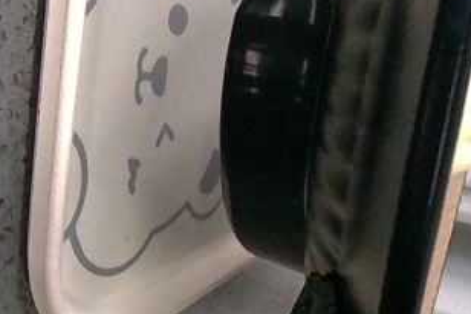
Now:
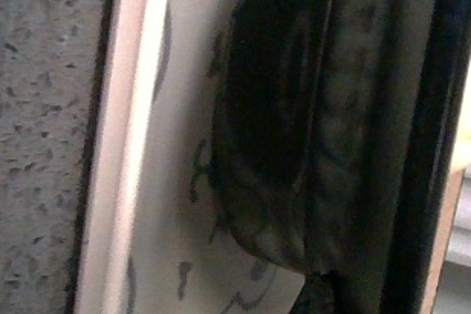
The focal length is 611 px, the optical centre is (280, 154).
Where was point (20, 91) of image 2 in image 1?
out of view
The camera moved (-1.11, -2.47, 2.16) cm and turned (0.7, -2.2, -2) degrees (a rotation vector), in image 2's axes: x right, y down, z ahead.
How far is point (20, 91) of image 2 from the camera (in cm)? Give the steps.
In image 1: out of view, so can't triangulate
Depth ≈ 9.6 cm
